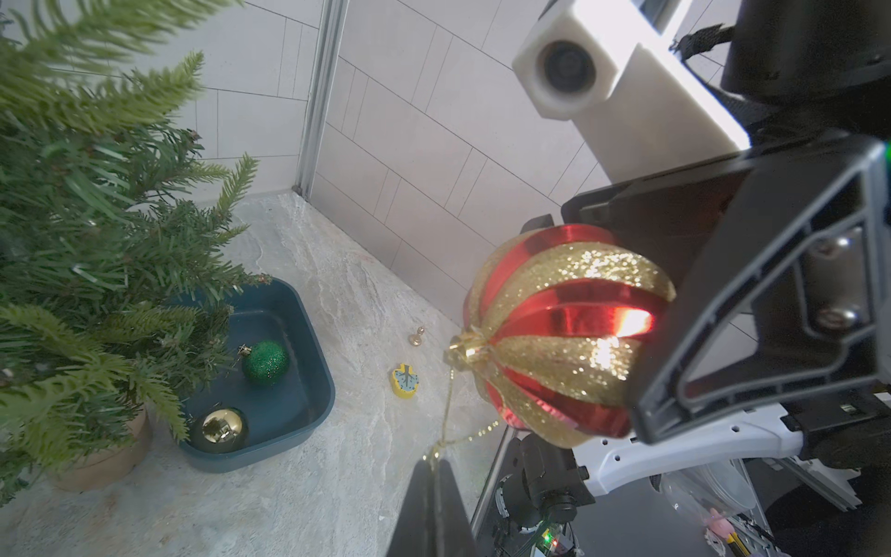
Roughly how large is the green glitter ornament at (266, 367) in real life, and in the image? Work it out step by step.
True size ≈ 5.4 cm
Opposite edges: (260, 342), (271, 384)
Size in the image = sqrt((271 - 260)^2 + (384 - 342)^2) = 43 px
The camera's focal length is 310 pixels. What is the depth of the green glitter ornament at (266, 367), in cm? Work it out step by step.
Depth = focal length * true size / size in the image = 310 * 5.4 / 43 = 38.9 cm
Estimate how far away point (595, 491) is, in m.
0.350
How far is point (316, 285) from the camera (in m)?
0.588
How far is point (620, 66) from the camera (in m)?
0.110
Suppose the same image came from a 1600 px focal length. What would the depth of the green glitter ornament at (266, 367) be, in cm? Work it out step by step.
Depth = focal length * true size / size in the image = 1600 * 5.4 / 43 = 200.9 cm
